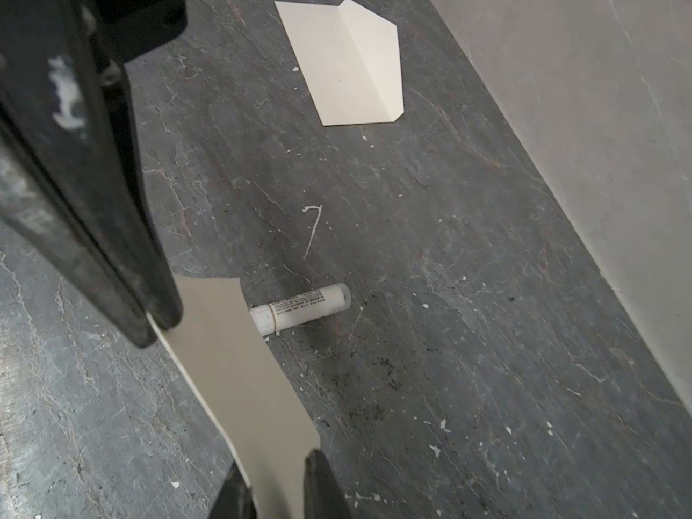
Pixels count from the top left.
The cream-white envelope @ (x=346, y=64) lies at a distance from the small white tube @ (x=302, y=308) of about 365 mm.
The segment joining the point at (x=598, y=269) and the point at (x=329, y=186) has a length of 393 mm.
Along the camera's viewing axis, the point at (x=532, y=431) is 413 mm out.
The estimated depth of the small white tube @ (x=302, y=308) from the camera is 329 mm.
